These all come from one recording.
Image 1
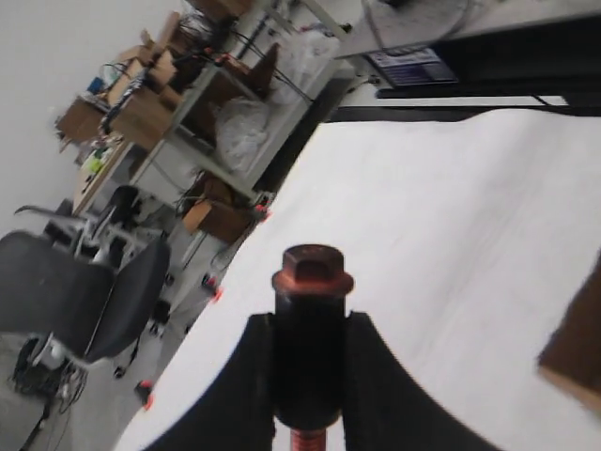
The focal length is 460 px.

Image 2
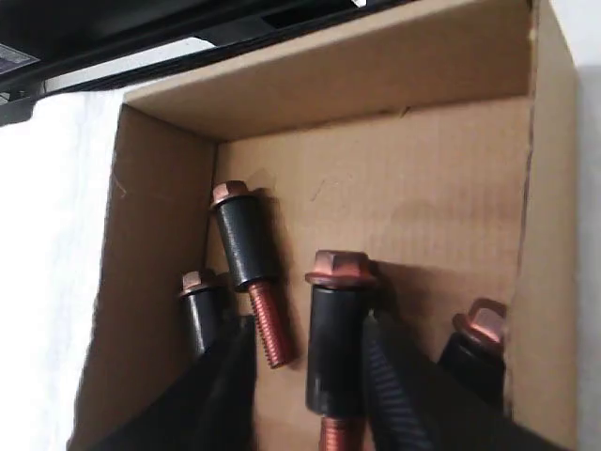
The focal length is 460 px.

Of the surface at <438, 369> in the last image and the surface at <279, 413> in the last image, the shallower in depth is the surface at <438, 369> in the last image.
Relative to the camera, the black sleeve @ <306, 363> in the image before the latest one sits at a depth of 10 cm.
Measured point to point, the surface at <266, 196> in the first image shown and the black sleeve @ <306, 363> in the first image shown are 274 cm apart.
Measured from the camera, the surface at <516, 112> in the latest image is 14 cm away.
